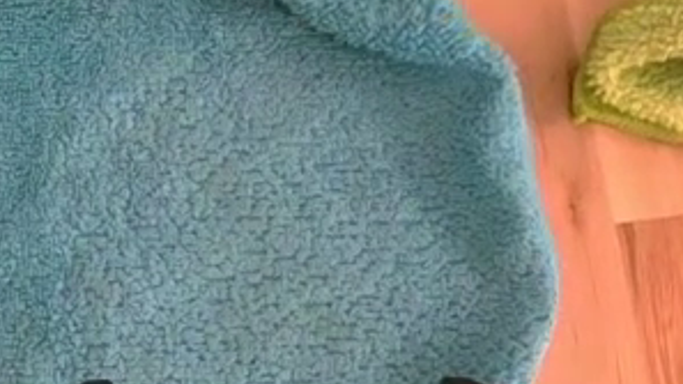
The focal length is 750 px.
(1) the spot at (24, 33) further than 0.1 meters from cam
Solution: Yes
(2) Which is nearer in depth, the spot at (555, 47) or the spot at (238, 318)?
Solution: That would be the spot at (238, 318).
(3) Tell me the distance from the viewpoint to the spot at (274, 272).
Solution: It's roughly 0.215 meters from the lens.
(4) Now find how far the spot at (24, 33) is from the spot at (456, 373).
Solution: Looks like 0.163 meters.
(5) How far from the camera would you say the spot at (456, 373) is?
Solution: It's about 0.214 meters away.
(6) What's the camera's distance to the spot at (479, 332)?
Solution: I'd say 0.219 meters.
(7) Estimate the real-world distance between the spot at (559, 297) and the spot at (238, 318).
Solution: That's roughly 0.094 meters.
